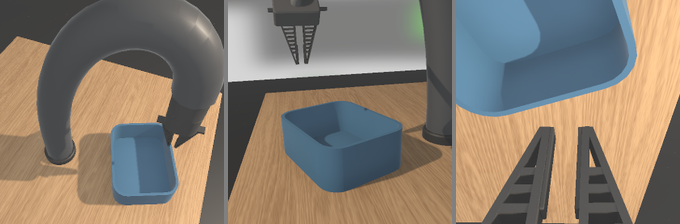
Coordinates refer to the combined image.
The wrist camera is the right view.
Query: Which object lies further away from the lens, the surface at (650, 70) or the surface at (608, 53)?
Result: surface at (650, 70)
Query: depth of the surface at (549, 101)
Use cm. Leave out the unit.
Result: 25.3
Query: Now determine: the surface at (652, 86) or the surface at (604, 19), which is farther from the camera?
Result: surface at (652, 86)
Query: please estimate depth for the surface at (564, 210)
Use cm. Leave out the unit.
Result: 57.4
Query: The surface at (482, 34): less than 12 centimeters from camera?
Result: No.
